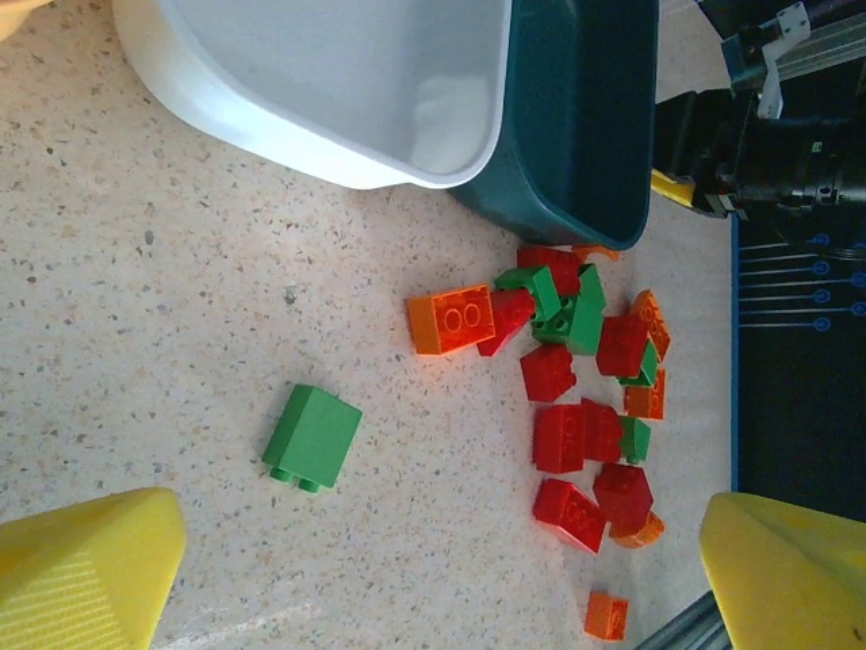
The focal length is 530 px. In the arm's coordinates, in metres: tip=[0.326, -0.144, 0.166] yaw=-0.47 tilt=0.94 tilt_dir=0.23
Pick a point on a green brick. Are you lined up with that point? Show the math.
Green brick: at (307, 447)
Spot straight below the gripper: (150, 433)
Offset right in the picture ≈ 0.060 m
Offset up in the picture ≈ -0.010 m
Picture right, in the arm's axes = (cos(yaw), sin(yaw)) = (cos(-0.47), sin(-0.47)) = (0.892, -0.453)
Picture up, in the arm's axes = (-sin(yaw), cos(yaw)) = (0.453, 0.892)
Move = offset right * picture right + offset up * picture up = 0.060 * (0.892, -0.453) + (-0.010) * (0.453, 0.892) = (0.049, -0.036) m
Goal = tip + move = (0.326, -0.144) + (0.049, -0.036) = (0.375, -0.180) m
Distance to move = sqrt(0.049^2 + (-0.036)^2) = 0.061 m
Lined up (within 0.02 m)? 0.061 >= 0.02, so no
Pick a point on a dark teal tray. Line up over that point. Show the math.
Dark teal tray: at (563, 179)
Spot straight below the gripper: (150, 433)
Offset right in the picture ≈ 0.279 m
Offset up in the picture ≈ 0.168 m
Picture right, in the arm's axes = (cos(yaw), sin(yaw)) = (cos(-0.47), sin(-0.47)) = (0.892, -0.453)
Picture up, in the arm's axes = (-sin(yaw), cos(yaw)) = (0.453, 0.892)
Move = offset right * picture right + offset up * picture up = 0.279 * (0.892, -0.453) + 0.168 * (0.453, 0.892) = (0.325, 0.023) m
Goal = tip + move = (0.326, -0.144) + (0.325, 0.023) = (0.651, -0.121) m
Distance to move = sqrt(0.325^2 + 0.023^2) = 0.326 m
Lined up before the move (within 0.02 m)? 0.326 >= 0.02, so no
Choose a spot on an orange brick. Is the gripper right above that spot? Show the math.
Orange brick: at (449, 321)
Spot straight below the gripper: (150, 433)
Offset right in the picture ≈ 0.146 m
Offset up in the picture ≈ 0.051 m
Picture right, in the arm's axes = (cos(yaw), sin(yaw)) = (cos(-0.47), sin(-0.47)) = (0.892, -0.453)
Picture up, in the arm's axes = (-sin(yaw), cos(yaw)) = (0.453, 0.892)
Move = offset right * picture right + offset up * picture up = 0.146 * (0.892, -0.453) + 0.051 * (0.453, 0.892) = (0.153, -0.021) m
Goal = tip + move = (0.326, -0.144) + (0.153, -0.021) = (0.479, -0.165) m
Distance to move = sqrt(0.153^2 + (-0.021)^2) = 0.154 m
Lined up (within 0.02 m)? 0.154 >= 0.02, so no
